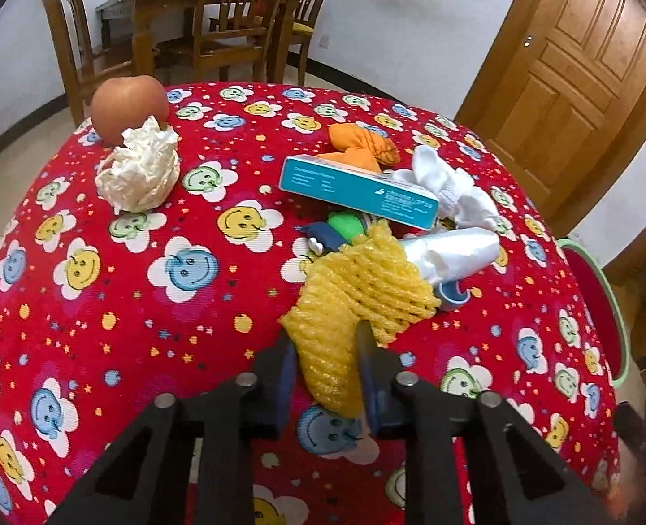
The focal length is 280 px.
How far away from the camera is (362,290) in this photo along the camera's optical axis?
117 mm

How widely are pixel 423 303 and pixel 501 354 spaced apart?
0.277ft

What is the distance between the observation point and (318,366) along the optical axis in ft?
0.345

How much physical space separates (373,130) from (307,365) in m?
0.247

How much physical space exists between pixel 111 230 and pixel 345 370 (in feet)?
0.511

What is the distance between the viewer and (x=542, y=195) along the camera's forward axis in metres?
1.324

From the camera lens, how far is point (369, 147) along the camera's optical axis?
0.201 meters

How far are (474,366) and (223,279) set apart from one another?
14.8 centimetres

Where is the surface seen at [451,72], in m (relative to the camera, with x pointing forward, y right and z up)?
(1.181, 0.733, 1.089)

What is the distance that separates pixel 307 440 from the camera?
101 mm

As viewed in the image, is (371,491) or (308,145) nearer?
(371,491)

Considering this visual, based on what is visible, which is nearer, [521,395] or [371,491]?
[371,491]

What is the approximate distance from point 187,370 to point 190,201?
10.5 cm

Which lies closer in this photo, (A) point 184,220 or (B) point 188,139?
(A) point 184,220

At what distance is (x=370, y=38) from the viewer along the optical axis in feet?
4.418

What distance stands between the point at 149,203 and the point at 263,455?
5.83 inches

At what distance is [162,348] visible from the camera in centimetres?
10.9

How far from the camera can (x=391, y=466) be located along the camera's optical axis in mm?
96

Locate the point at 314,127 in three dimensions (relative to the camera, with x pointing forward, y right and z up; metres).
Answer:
(0.241, -0.009, 0.128)

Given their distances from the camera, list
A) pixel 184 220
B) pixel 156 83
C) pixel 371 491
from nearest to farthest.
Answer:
pixel 371 491 < pixel 184 220 < pixel 156 83

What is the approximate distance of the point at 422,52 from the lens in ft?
3.968

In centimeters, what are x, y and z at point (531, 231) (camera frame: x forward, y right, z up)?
(23.2, 22.3, 3.2)

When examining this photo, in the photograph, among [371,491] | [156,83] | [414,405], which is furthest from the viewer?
[156,83]
